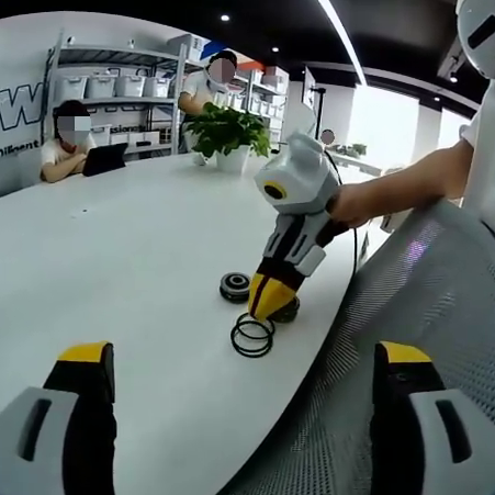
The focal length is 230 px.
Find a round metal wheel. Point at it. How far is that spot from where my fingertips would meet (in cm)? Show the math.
Where the fingertips would meet: pixel (258, 348), depth ~ 11.6 cm
Round metal wheel: pixel (236, 287), depth ~ 28.7 cm
Ahead = object depth - fingertip depth = 28.7 - 11.6 = 17.1 cm
Right of the fingertips ~ -2.3 cm
Down from the fingertips ~ 0.1 cm
Straight-line distance = sqrt(ahead**2 + right**2 + down**2) = sqrt(17.1**2 + (-2.3)**2 + 0.1**2) = 17.3 cm
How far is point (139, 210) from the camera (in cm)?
51.5
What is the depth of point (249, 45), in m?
3.283
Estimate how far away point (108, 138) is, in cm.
191.7
